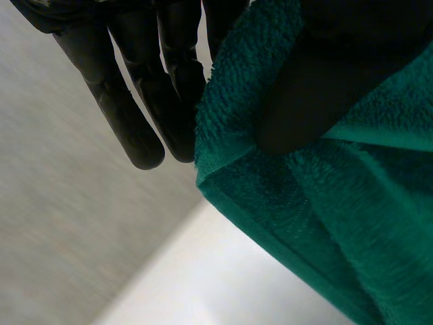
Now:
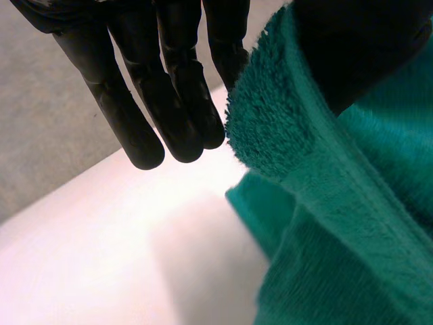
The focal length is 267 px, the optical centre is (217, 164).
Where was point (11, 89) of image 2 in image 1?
[33, 227]
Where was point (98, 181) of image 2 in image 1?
[139, 306]
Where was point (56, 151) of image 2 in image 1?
[87, 278]
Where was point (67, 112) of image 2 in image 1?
[91, 234]
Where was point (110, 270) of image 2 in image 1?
out of view
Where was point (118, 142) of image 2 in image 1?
[148, 249]
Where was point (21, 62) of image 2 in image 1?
[40, 198]
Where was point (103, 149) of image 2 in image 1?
[135, 261]
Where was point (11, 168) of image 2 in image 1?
[42, 312]
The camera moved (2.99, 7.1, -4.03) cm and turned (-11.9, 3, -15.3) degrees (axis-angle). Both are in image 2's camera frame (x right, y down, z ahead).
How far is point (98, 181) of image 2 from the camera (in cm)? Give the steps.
Same point in image 1: (139, 306)
Lens distortion: small
With the camera's turn undone = (139, 306) rotated by (11.9, -3, 15.3) degrees = (104, 219)
Shift in y = 219 - 181 = 38 px
Pixels from centre = 219 - 164 = 55 px
Depth = (focal length * move down - pixels from centre * move ahead) / shift = (267 * 7.1 - 55 * (-4.03)) / 38 = (1895.7 - (-221.65)) / 38 = 2117.35 / 38 = 55.7 cm
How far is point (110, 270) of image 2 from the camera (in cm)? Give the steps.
Same point in image 1: out of view, so can't triangulate
Estimated depth: about 30.1 cm
